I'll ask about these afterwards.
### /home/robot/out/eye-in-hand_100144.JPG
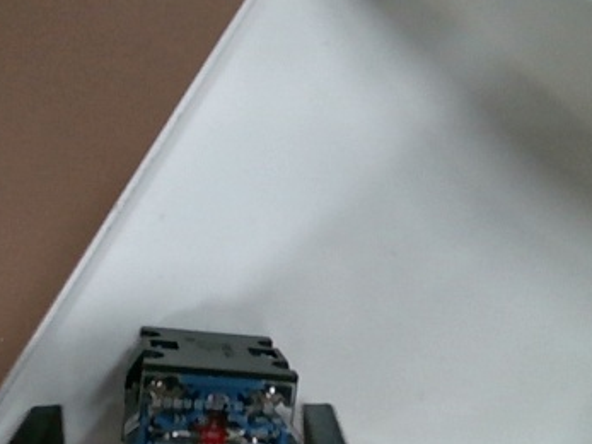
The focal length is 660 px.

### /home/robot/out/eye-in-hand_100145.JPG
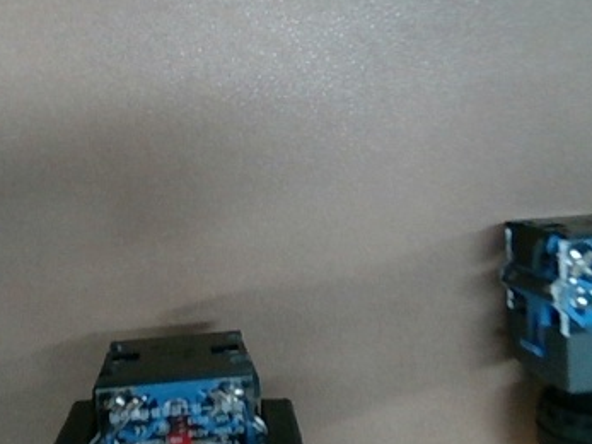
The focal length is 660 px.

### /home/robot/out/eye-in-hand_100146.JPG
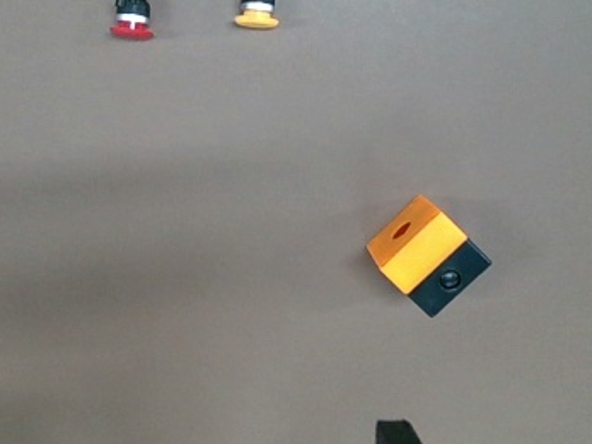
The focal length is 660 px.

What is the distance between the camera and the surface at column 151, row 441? ~69.0 centimeters
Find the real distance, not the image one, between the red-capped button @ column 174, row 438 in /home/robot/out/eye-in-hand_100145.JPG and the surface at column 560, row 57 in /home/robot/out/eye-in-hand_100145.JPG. ~13.7 centimeters
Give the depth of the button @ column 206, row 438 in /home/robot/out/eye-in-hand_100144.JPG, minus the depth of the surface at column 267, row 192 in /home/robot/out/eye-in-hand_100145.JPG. -3.2 centimeters
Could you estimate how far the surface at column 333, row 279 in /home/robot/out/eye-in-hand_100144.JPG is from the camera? ~17.3 centimeters
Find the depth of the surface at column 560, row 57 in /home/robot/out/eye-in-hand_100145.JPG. ~18.0 centimeters
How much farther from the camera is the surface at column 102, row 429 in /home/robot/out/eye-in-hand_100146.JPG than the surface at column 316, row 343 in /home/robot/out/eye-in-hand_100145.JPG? 50.2 centimeters
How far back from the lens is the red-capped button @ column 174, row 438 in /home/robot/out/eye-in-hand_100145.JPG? ~13.7 centimeters
